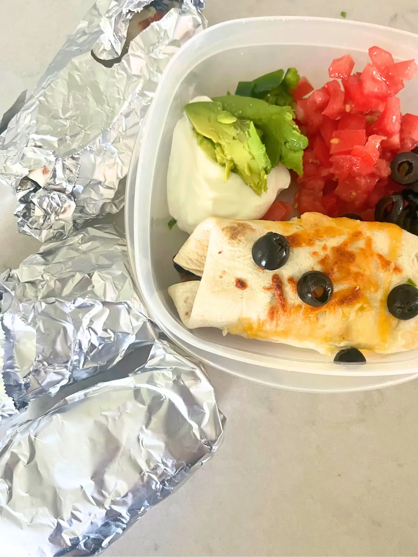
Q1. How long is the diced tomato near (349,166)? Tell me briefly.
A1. Looks like 2.0 cm.

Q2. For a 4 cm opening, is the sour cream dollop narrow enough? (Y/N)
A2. N

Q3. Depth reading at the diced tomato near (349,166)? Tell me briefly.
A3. Looks like 29.0 cm.

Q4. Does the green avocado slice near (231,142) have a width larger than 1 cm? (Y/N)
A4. Y

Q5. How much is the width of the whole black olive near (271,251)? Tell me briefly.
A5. Somewhere near 1.6 cm.

